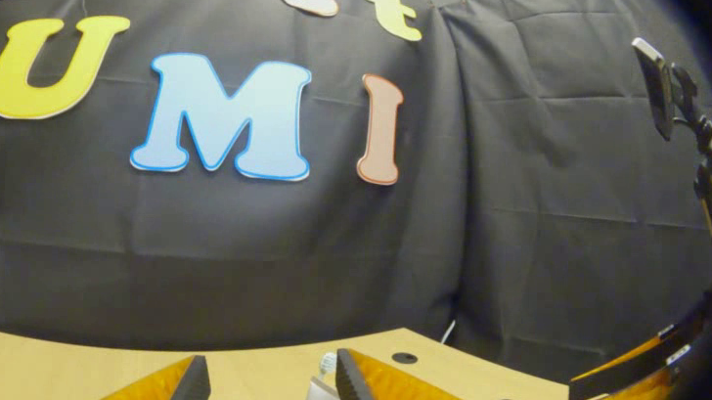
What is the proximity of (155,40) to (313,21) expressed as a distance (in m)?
0.523

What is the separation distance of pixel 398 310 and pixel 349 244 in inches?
12.90

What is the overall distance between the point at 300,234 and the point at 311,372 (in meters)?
0.381

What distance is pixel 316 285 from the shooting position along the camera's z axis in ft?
2.578

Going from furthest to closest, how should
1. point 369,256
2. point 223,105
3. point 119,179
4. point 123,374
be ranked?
point 369,256, point 223,105, point 119,179, point 123,374

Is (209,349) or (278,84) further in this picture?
(278,84)

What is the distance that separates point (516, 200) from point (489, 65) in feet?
2.035

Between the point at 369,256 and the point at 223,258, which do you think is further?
the point at 369,256

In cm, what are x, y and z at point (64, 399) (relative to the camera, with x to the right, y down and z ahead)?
(-38.7, 33.0, 20.3)

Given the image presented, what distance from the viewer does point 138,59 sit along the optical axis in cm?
56.2

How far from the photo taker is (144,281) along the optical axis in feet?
1.744

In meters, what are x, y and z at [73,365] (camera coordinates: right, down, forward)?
(-0.459, 0.328, 0.296)

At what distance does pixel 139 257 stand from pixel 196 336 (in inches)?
9.79

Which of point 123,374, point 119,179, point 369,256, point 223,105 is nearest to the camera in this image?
point 123,374

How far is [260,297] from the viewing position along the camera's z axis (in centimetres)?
69.0

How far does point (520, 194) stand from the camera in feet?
3.161

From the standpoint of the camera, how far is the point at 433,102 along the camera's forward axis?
1104 millimetres

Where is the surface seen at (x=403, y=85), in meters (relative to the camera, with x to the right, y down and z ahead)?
(0.191, -0.463, 1.062)

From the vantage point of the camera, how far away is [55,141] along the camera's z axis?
1.417 ft

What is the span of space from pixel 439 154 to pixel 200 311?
3.057 ft

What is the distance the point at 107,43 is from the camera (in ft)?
1.665

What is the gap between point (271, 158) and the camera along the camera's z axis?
74.0 cm

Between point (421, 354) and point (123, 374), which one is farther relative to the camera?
point (421, 354)
